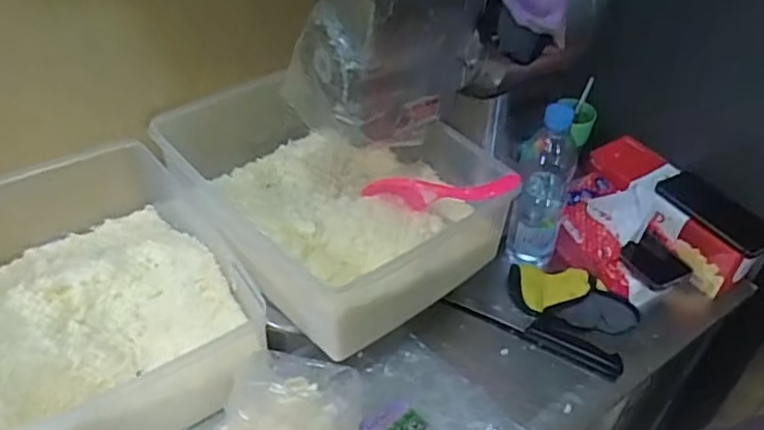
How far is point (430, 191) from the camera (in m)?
0.727
